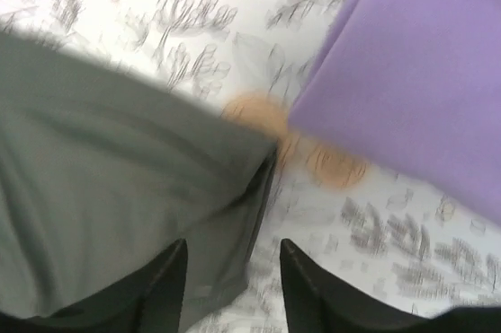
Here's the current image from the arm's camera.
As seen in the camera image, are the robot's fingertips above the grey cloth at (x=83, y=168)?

No.

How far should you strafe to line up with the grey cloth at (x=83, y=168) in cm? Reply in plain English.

Roughly 8 cm to the left.

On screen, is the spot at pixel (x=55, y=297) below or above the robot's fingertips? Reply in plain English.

In the image, the spot at pixel (x=55, y=297) is below the robot's fingertips.

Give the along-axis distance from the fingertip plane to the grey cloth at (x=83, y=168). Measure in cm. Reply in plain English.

5 cm.

